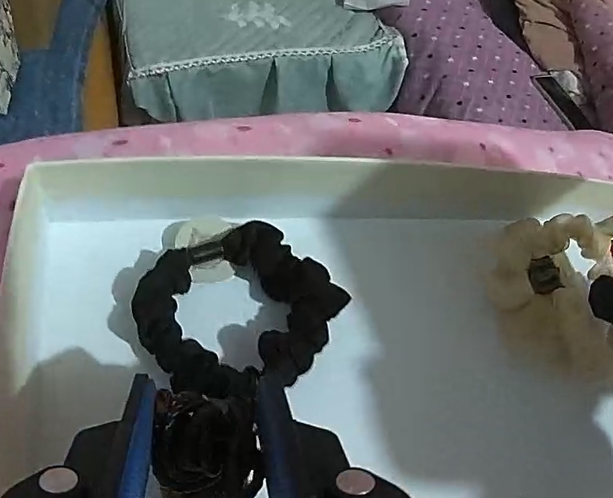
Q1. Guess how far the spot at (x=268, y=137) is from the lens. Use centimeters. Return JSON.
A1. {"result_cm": 20.4}

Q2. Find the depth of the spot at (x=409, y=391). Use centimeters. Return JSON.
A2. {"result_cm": 16.6}

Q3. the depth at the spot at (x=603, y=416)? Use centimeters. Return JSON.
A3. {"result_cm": 18.0}

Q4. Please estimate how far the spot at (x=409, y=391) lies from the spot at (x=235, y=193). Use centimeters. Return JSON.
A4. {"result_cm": 9.2}

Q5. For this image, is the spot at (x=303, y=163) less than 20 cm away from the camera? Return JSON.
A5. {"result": true}

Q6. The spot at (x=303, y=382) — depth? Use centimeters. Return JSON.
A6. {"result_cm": 15.8}

